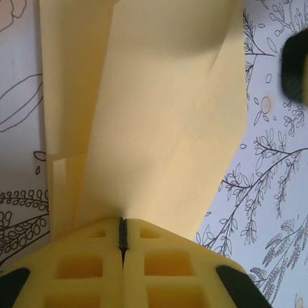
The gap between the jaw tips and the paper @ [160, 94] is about 5 cm.
